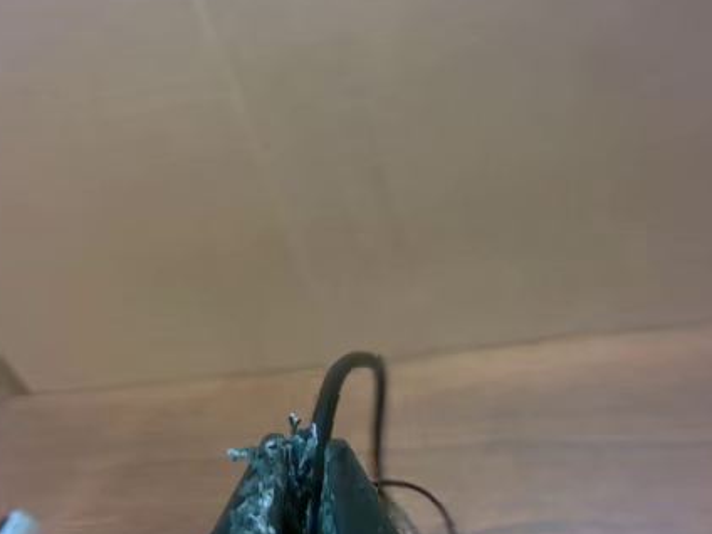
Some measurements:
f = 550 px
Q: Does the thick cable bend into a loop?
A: Yes, it curves over at the top and comes back down.
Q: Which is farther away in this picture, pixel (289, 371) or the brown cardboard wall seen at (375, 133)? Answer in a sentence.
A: For pixel (289, 371) versus the brown cardboard wall seen at (375, 133), the deeper object is pixel (289, 371).
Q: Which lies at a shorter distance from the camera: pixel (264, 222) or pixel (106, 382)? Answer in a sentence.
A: Checking pixel (264, 222) against pixel (106, 382), the one with less depth is pixel (264, 222).
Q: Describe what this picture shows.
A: A dark gripper with ragged, silvery-looking material on it and a looped black cable is in front of a brown wood-look surface, with a plain tan surface behind.
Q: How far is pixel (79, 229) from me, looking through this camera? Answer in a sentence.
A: From where the picture was taken, pixel (79, 229) is about 79.1 cm away.
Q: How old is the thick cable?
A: I can't tell how old the cable is from the photo.
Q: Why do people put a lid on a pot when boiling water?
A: A lid keeps the heat in, so the water boils faster.
